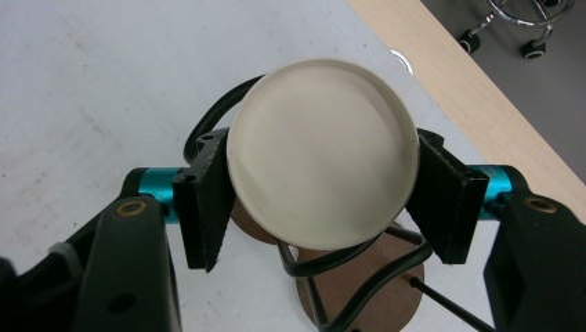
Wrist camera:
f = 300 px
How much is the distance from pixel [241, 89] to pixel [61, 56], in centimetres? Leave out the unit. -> 22.9
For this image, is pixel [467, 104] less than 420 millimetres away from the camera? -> yes
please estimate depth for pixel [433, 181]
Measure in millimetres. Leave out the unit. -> 89
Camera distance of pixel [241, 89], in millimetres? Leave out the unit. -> 121
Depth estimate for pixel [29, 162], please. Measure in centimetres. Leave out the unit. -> 24.4
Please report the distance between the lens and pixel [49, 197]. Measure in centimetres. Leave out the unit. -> 24.2
